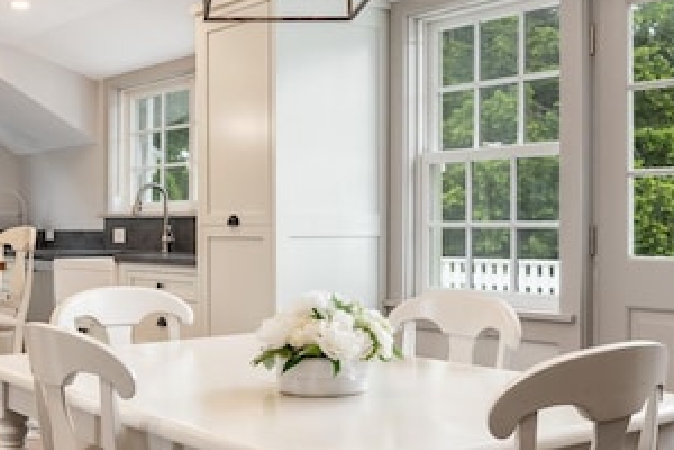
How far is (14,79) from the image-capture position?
6351 millimetres

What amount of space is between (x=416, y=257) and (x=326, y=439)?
2896 millimetres

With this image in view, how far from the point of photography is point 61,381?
174 cm

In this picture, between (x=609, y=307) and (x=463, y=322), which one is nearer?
(x=463, y=322)

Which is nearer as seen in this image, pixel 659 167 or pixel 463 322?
pixel 463 322

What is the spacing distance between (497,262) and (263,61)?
4.28ft

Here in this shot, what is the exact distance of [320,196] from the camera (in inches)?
167

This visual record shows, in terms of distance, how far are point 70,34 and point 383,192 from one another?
8.28ft

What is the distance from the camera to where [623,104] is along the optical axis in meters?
3.65

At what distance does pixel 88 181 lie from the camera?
684 cm

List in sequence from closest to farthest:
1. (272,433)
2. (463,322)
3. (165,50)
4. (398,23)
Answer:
(272,433) < (463,322) < (398,23) < (165,50)

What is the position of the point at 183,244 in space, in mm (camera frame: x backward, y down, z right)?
(-6019, 120, -962)

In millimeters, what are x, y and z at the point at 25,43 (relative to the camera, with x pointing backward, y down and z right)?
(-6239, -1164, -2009)

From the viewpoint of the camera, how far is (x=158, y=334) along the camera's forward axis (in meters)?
4.86

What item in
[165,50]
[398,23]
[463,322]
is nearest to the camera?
[463,322]

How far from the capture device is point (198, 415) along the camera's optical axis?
173 centimetres

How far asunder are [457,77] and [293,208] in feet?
3.05

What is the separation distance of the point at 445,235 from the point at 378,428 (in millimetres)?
2758

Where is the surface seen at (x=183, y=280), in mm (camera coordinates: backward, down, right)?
(-4869, 279, -779)

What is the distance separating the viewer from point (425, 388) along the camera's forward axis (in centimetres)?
206

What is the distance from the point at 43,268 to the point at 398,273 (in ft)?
9.37

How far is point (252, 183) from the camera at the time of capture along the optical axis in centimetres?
422

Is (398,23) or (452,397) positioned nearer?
(452,397)
